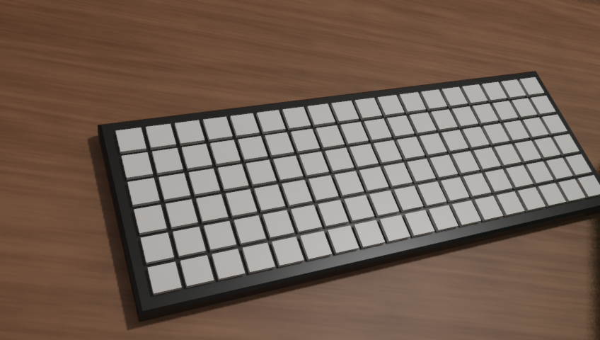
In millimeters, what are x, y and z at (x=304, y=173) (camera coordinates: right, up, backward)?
(3, -3, -433)

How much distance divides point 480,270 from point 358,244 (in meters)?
0.093

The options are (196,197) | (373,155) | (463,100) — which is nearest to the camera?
(196,197)

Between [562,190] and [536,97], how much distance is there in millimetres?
86

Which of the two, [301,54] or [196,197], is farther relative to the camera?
[301,54]

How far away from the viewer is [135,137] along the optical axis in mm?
412

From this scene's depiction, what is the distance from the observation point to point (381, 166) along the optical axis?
1.485ft

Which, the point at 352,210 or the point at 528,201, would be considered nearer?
the point at 352,210

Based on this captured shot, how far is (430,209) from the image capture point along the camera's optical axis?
0.440m

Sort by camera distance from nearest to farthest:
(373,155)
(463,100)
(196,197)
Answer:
(196,197), (373,155), (463,100)

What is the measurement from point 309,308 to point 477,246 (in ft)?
0.442

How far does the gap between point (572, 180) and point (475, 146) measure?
3.08 inches

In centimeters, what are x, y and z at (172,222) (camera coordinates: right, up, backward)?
(-7.6, -3.1, -38.8)

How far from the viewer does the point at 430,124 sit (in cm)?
48.0

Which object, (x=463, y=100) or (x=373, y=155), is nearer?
(x=373, y=155)

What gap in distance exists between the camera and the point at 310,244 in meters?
0.404

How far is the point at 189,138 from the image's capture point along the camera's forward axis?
0.421 meters

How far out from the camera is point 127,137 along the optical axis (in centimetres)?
41.0

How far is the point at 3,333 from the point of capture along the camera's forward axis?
34.9 centimetres

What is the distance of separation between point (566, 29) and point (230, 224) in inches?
15.57

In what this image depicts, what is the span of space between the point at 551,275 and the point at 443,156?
0.112 m

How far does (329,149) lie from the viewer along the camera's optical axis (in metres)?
0.449

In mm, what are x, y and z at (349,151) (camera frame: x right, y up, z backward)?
(35, 13, -451)
